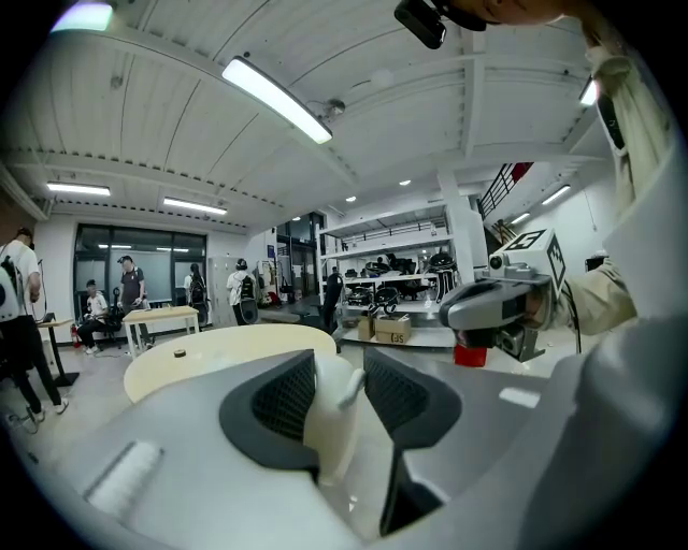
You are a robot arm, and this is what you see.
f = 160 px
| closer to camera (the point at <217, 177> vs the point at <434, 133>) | point at <434, 133> |
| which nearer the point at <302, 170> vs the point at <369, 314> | point at <369, 314> |
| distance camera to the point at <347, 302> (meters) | 2.4 |
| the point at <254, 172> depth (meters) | 2.2 |
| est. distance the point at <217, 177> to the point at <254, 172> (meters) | 0.7 |
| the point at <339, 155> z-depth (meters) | 2.1 |
